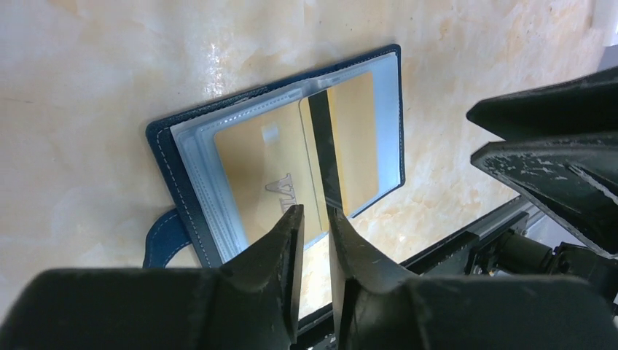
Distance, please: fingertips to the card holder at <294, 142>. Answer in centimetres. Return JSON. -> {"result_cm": 3.8}
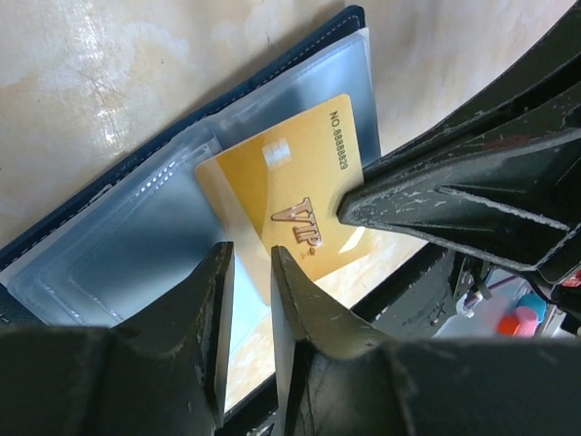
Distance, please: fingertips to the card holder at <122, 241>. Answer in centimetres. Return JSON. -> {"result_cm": 4.4}
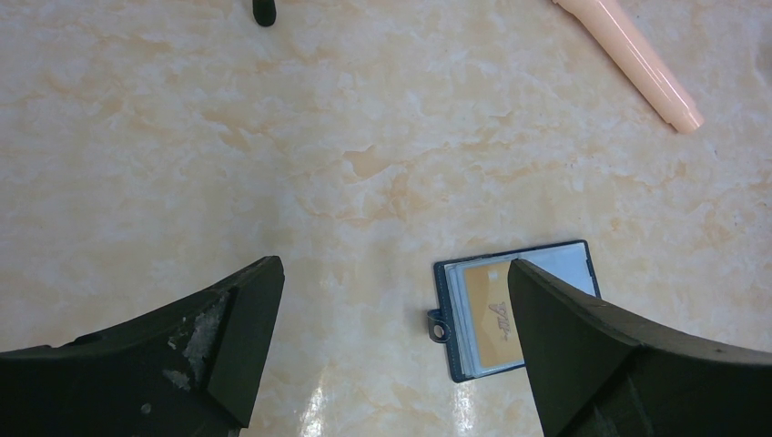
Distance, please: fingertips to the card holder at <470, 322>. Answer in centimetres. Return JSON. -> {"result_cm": 21.1}
